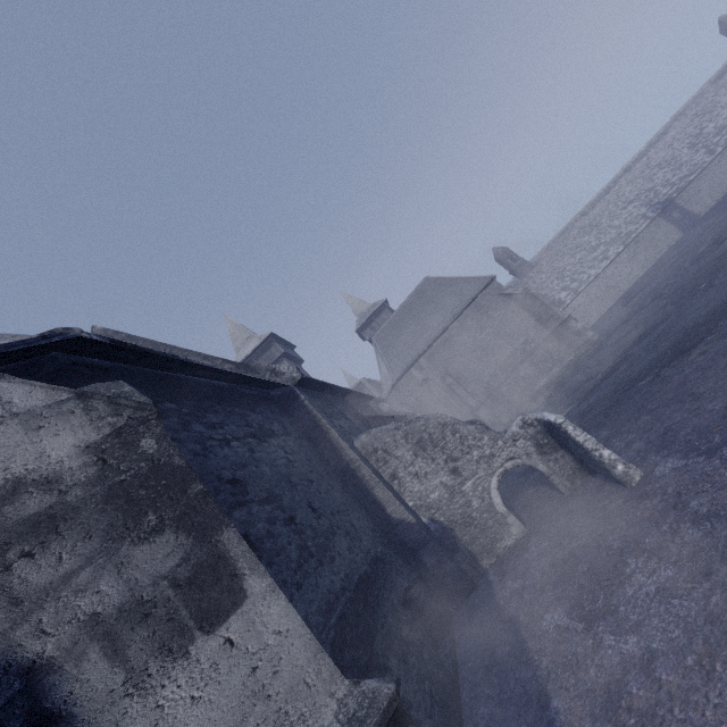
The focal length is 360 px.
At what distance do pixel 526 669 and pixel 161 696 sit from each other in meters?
5.47

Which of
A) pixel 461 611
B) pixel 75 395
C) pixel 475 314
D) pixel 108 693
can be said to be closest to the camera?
pixel 108 693

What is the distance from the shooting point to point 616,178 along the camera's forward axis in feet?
134

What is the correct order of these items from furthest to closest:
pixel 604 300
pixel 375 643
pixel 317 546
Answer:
pixel 604 300 > pixel 317 546 > pixel 375 643

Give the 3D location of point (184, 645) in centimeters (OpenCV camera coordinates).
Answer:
(-102, 160, 206)

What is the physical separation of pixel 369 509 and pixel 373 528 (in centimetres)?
77

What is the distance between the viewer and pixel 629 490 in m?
6.81

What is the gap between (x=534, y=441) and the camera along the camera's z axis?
360 inches

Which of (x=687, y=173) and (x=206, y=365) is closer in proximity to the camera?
(x=206, y=365)

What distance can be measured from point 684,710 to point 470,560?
5.99 metres

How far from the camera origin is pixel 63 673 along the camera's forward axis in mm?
1821

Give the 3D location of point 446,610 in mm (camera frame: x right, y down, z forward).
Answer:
(1951, 5772, 8492)

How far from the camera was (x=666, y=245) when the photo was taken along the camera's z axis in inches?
1303

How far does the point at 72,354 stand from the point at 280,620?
15.5ft

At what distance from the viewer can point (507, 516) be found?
29.9 feet

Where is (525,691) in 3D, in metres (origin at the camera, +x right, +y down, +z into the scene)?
(2.20, 4.45, 4.94)

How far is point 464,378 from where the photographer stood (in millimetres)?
25344

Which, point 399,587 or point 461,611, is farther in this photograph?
point 461,611

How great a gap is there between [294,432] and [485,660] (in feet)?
20.0

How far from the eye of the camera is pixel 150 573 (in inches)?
87.0

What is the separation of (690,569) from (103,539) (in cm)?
611

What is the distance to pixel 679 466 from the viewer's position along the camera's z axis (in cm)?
617
